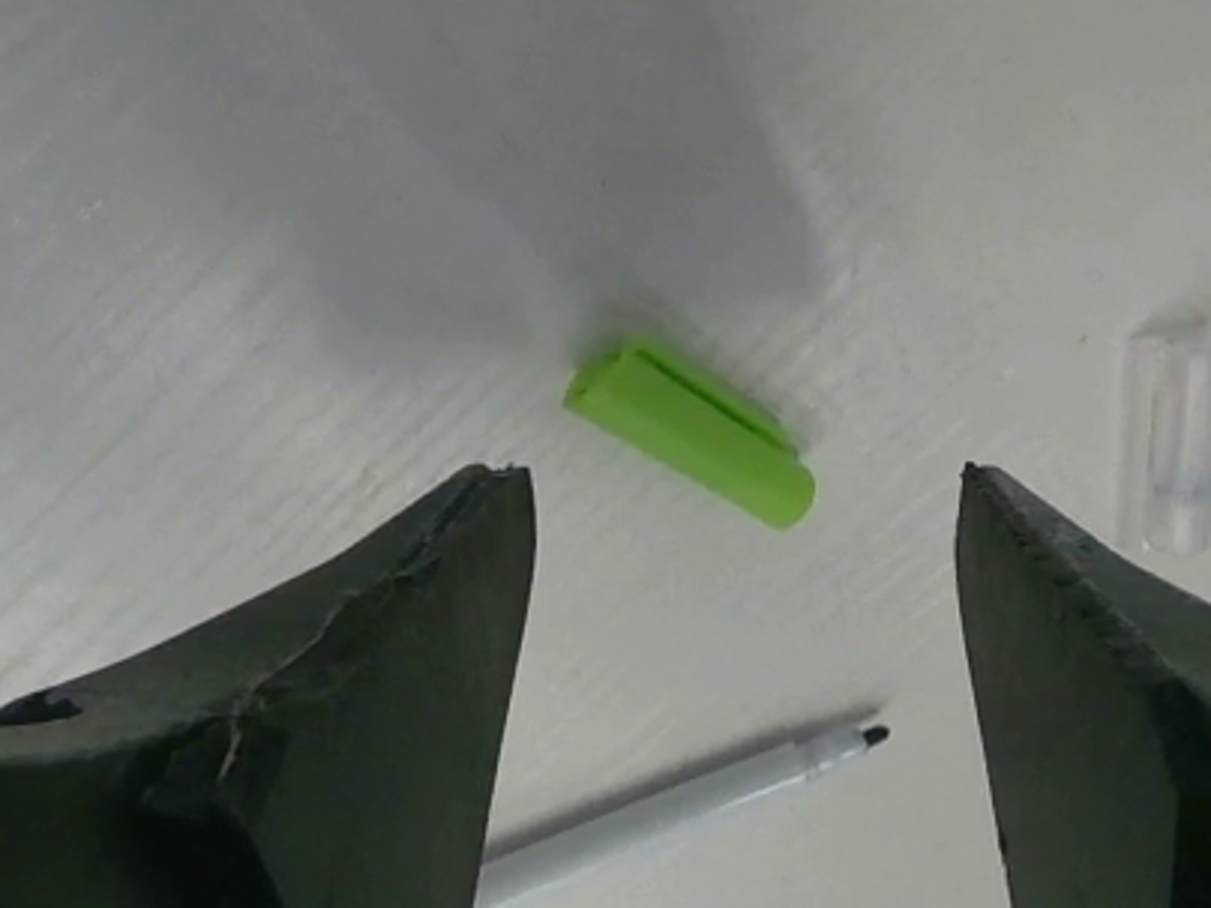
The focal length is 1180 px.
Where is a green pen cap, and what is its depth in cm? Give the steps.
Location: (648, 397)
Edges: (590, 362), (813, 492)
Span in pixels = √((813 - 590)² + (492 - 362)²) = 258 px
Real span ≈ 4.1 cm
Depth = focal length · real span / span in pixels = 1180 · 4.1 / 258 = 18.8 cm
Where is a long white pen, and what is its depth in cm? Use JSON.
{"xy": [654, 819], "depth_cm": 20.9}
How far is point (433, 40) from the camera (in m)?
0.153
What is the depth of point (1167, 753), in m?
0.073
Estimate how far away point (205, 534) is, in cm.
17.3
